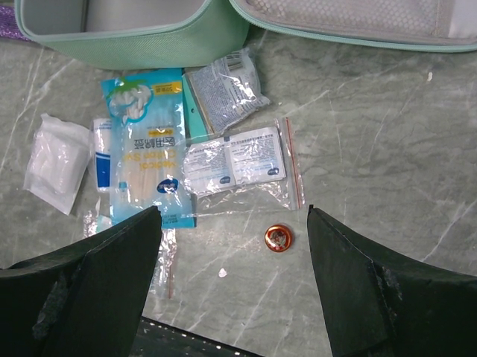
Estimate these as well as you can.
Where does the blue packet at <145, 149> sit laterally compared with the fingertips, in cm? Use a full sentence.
I need to move sideways to line up with the blue packet at <145, 149>, and the move is 10.1 centimetres to the left.
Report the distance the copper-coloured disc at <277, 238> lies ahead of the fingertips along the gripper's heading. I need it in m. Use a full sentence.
Ignoring sideways offset, the copper-coloured disc at <277, 238> is ahead of the fingertips along the gripper's pointing direction by 0.052 metres.
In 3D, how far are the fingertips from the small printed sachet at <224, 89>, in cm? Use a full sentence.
The separation between the fingertips and the small printed sachet at <224, 89> measures 16.9 centimetres.
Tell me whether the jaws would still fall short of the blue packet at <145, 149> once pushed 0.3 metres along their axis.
no
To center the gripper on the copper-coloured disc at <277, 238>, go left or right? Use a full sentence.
Horizontally, the copper-coloured disc at <277, 238> is offset from the gripper to the right.
